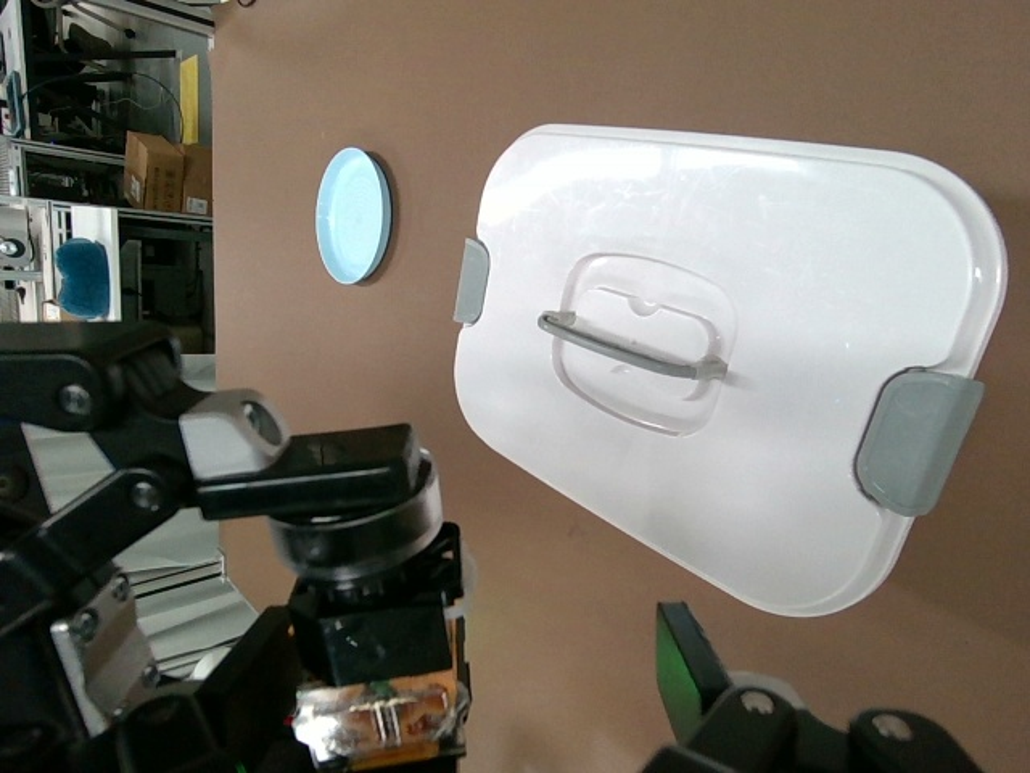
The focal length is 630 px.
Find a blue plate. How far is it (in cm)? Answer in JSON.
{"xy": [351, 213], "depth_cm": 88.5}
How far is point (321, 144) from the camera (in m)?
0.95
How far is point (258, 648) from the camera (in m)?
0.13
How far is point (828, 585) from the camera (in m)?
0.30
